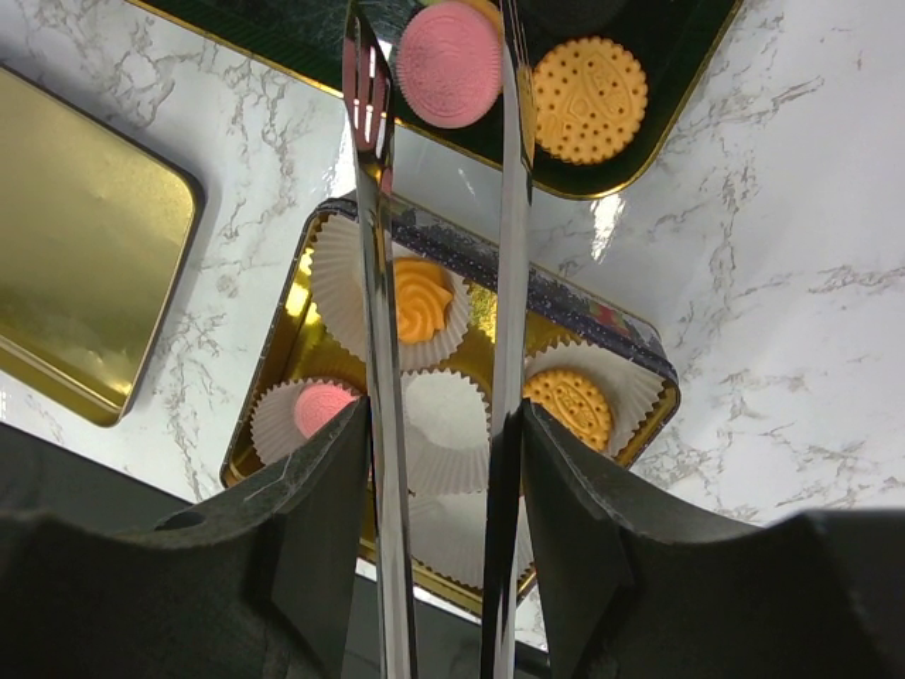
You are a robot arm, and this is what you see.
(1) To avoid crossing, the arm entering from the image's right edge should take which object, the pink cookie @ x=318, y=403 or the orange cookie @ x=588, y=81?
Solution: the orange cookie
(2) If this photo were mirrored top-to-bottom, would the orange cookie @ x=588, y=81 appear on the left or right of the orange swirl @ x=422, y=297?
Solution: right
(3) If each object's y is its pixel distance from the top edge of the image, which is nearer zero, the orange swirl @ x=422, y=297 or the orange cookie @ x=588, y=81?
Solution: the orange cookie
